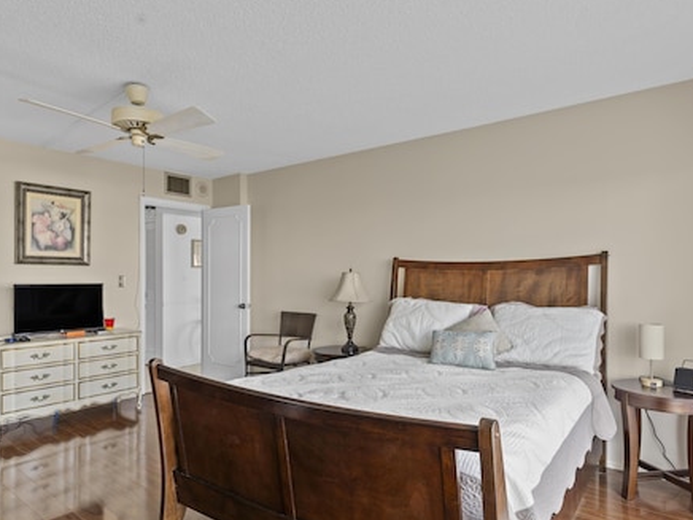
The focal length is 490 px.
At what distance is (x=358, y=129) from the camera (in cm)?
416

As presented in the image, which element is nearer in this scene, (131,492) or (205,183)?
(131,492)

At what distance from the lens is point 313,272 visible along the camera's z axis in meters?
5.15

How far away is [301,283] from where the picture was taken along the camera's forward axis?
17.3 ft

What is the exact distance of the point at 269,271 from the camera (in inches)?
220

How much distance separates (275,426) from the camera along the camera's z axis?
6.41ft

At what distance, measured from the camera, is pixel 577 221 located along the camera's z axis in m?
3.57

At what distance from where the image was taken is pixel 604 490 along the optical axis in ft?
10.0

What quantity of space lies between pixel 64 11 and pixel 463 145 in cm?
299

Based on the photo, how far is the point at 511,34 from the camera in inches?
101

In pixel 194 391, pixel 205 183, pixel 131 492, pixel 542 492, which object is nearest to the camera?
pixel 542 492

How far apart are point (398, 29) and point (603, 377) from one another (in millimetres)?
2626

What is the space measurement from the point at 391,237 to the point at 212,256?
2381 millimetres

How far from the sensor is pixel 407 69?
2984 mm

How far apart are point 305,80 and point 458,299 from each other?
2079 mm

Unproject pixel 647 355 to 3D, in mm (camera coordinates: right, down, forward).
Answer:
(1826, 580, 3011)

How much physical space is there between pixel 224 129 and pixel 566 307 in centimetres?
301

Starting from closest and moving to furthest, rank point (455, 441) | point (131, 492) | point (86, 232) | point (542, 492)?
point (455, 441)
point (542, 492)
point (131, 492)
point (86, 232)

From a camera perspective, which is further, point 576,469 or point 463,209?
point 463,209

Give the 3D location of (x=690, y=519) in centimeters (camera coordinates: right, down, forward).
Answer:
(186, 141, 268)

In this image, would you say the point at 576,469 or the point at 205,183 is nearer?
the point at 576,469

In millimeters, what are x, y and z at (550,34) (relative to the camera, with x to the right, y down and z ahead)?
(1050, -1163, 2561)

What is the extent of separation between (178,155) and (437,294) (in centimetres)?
287
